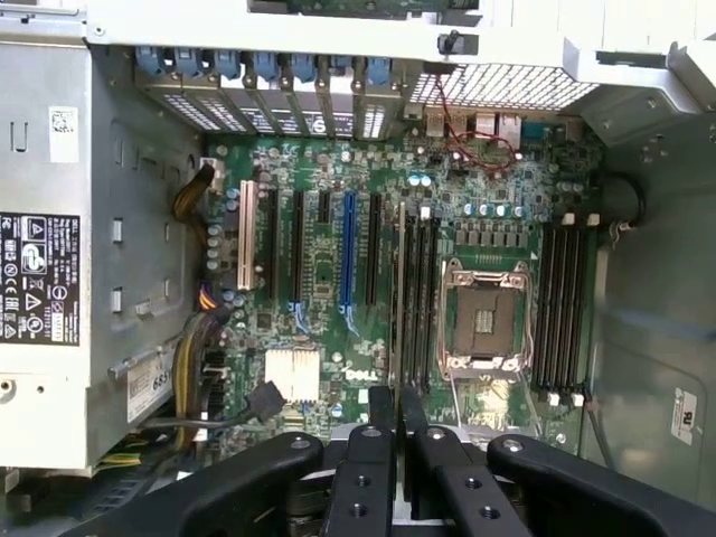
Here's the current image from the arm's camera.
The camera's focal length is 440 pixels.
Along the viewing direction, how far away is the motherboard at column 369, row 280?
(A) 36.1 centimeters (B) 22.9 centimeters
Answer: A
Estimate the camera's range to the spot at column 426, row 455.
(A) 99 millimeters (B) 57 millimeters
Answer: A
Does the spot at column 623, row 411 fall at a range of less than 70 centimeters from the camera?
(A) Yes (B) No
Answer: A
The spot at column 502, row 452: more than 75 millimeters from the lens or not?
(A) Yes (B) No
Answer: A
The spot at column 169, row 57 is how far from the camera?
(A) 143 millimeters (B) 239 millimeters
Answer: B
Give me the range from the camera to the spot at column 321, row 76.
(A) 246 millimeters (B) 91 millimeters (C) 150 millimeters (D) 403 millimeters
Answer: A
